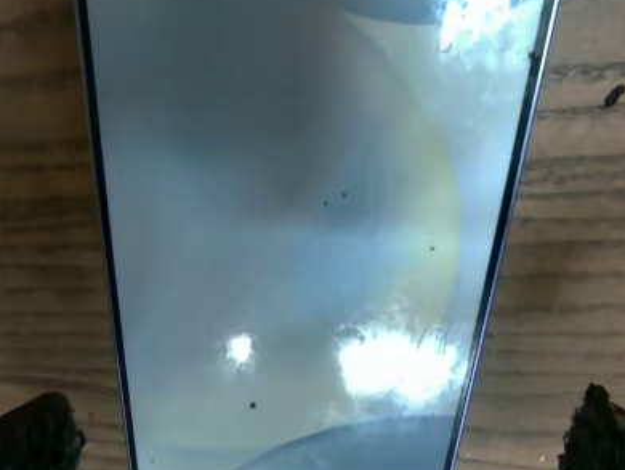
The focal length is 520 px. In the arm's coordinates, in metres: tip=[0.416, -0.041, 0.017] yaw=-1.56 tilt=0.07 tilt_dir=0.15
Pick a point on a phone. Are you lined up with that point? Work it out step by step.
Phone: at (298, 239)
Going straight down, the gripper lands at: (329, 374)
Gap right in the image ≈ -0.006 m
Gap up in the image ≈ 0.030 m
Image right, in the arm's axes = (cos(yaw), sin(yaw)) = (cos(-1.56), sin(-1.56)) = (0.011, -1.000)
Image up, in the arm's axes = (-sin(yaw), cos(yaw)) = (1.000, 0.011)
Move = gap right * image right + gap up * image up = -0.006 * (0.011, -1.000) + 0.030 * (1.000, 0.011) = (0.030, 0.006) m
New position = tip + move = (0.416, -0.041) + (0.030, 0.006) = (0.446, -0.035) m
Distance to move = sqrt(0.030^2 + 0.006^2) = 0.031 m
Lined up (within 0.02 m)? 0.031 >= 0.02, so no
